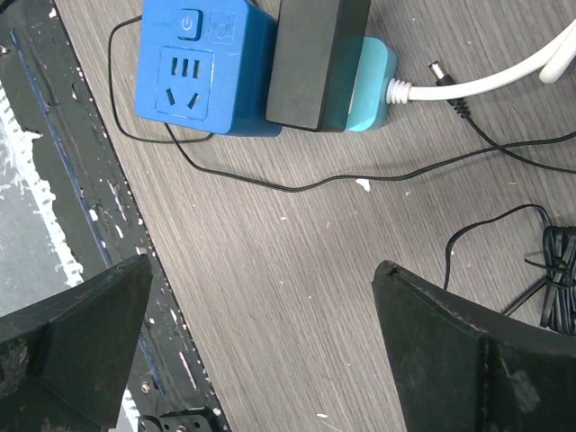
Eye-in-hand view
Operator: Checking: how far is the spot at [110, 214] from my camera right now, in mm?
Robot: 348 millimeters
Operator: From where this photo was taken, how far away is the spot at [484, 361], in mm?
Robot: 76 millimeters
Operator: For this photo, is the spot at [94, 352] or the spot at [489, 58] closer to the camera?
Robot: the spot at [94, 352]
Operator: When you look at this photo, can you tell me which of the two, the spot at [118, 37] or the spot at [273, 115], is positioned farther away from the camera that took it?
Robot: the spot at [118, 37]
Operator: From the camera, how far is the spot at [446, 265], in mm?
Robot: 241 millimeters
